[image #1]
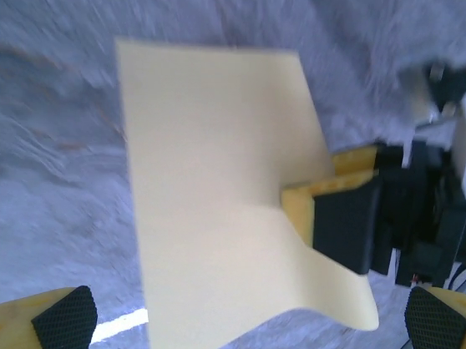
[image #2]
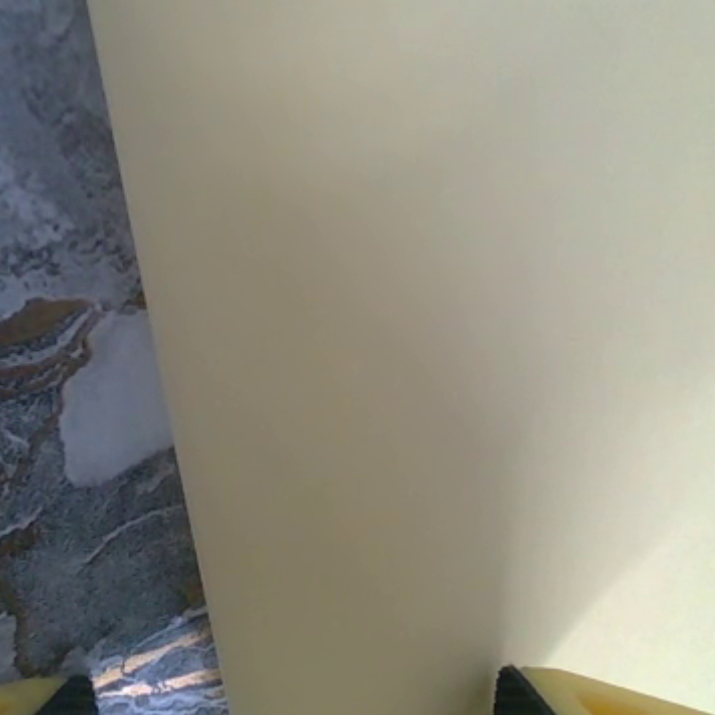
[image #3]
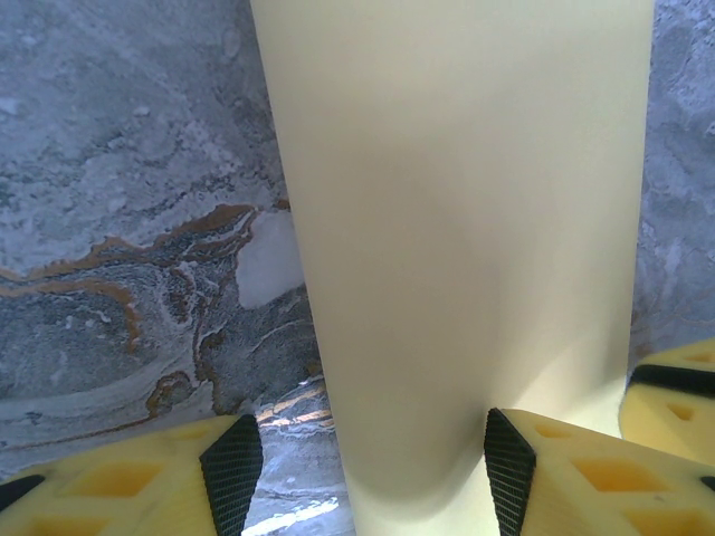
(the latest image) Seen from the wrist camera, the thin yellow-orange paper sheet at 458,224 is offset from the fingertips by 18 mm right.
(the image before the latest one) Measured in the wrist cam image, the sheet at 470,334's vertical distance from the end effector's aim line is 41 mm up.
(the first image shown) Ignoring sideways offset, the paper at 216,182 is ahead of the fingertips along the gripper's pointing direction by 119 mm.
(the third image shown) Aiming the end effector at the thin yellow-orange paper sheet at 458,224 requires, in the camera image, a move up.
